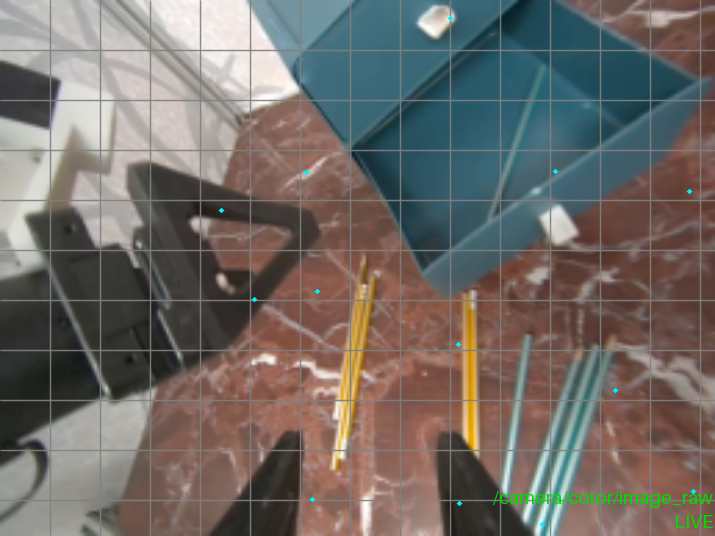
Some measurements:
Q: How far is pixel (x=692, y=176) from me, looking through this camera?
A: 0.261 metres
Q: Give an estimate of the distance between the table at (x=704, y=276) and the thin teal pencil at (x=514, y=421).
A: 0.182 metres
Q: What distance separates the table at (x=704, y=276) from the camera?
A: 0.236 metres
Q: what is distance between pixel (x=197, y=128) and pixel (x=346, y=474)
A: 0.664 metres
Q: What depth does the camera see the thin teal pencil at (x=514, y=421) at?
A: 0.262 metres
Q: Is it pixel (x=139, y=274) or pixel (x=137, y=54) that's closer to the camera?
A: pixel (x=139, y=274)
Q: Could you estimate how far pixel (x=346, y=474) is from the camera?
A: 0.320 metres
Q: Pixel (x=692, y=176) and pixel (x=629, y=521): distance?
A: 0.264 metres
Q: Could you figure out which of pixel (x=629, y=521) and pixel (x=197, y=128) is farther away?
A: pixel (x=197, y=128)
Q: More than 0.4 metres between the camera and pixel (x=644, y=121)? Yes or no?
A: no
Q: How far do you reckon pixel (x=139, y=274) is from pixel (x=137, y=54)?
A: 0.656 metres
